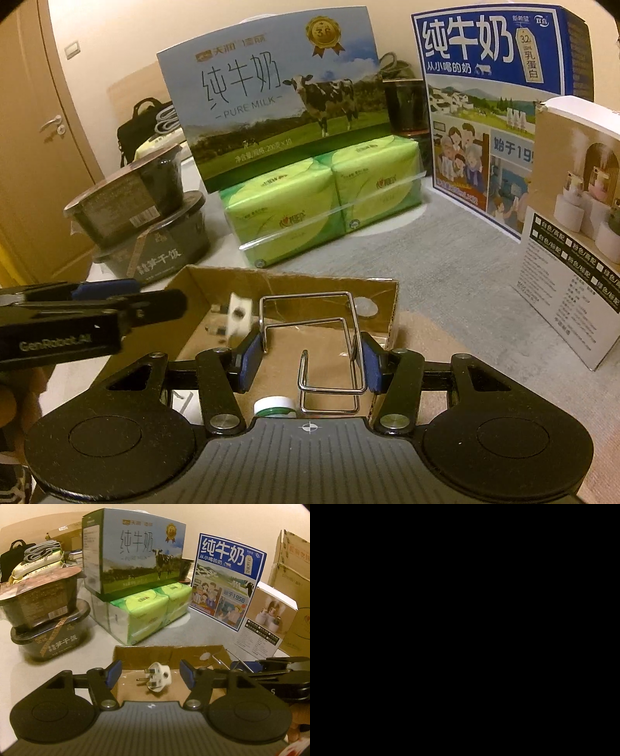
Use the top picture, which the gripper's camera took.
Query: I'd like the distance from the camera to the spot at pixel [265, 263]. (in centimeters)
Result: I'd say 35.4 centimeters.
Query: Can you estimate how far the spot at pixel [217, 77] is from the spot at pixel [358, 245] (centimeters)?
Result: It comes to 26.8 centimeters.
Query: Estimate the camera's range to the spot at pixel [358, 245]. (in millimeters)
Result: Maybe 352 millimeters.
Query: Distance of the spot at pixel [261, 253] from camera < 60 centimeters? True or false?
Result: True.
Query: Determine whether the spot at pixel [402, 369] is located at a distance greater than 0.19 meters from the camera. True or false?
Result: False.
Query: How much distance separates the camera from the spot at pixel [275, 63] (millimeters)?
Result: 279 millimeters.
